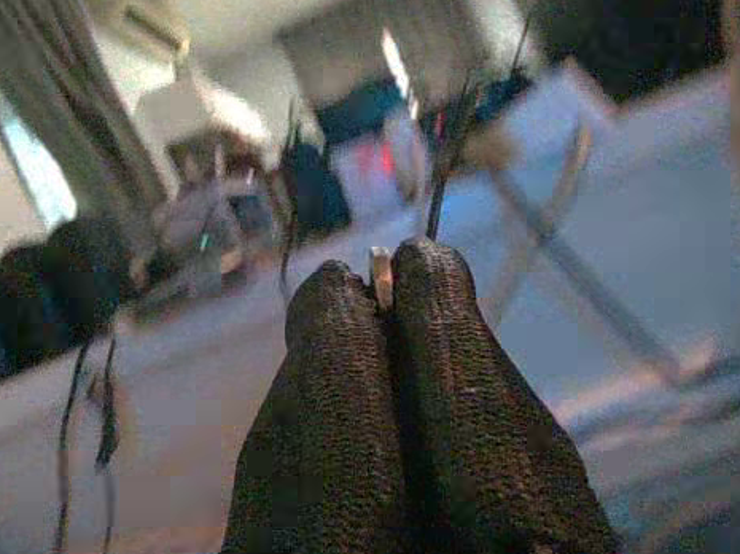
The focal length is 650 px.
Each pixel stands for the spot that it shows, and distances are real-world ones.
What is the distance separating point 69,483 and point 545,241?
0.437m

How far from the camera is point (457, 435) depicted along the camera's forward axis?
6.4 cm

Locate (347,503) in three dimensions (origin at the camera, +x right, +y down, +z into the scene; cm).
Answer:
(-0.2, 2.1, 5.9)

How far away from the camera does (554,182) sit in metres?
0.447

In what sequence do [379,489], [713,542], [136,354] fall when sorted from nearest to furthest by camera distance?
[379,489]
[713,542]
[136,354]

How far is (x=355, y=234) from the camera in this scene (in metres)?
0.473

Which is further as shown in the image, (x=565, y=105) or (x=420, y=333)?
(x=565, y=105)

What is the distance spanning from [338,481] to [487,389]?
0.018 meters

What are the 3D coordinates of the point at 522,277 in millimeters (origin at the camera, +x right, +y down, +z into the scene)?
(113, 1, 490)

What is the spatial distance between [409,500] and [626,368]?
48.1cm

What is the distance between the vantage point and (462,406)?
6.6cm

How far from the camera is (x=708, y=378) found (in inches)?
19.34

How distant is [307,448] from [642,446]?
48.1 centimetres

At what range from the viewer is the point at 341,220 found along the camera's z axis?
1.738ft

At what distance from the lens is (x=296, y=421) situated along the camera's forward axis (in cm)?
6.6

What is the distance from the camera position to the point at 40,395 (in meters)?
0.510

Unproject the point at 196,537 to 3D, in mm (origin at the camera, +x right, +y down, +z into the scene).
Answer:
(-142, 212, 521)

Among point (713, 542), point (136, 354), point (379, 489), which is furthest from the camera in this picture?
point (136, 354)

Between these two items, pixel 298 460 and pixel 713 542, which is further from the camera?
pixel 713 542

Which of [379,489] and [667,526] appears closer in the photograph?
[379,489]

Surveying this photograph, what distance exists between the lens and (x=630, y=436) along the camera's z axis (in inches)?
19.60

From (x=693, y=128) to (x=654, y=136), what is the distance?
2.6 centimetres

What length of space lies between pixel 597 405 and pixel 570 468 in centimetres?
47.7
